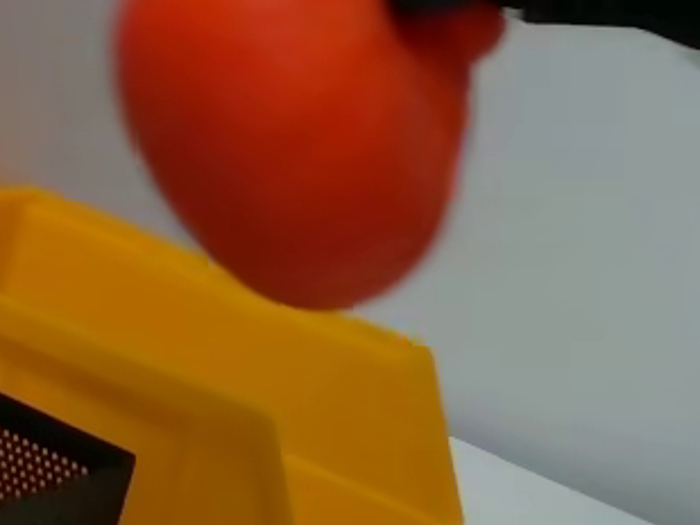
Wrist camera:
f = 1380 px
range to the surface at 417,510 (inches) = 20.6
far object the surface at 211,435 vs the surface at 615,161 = surface at 615,161
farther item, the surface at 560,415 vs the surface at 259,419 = surface at 560,415
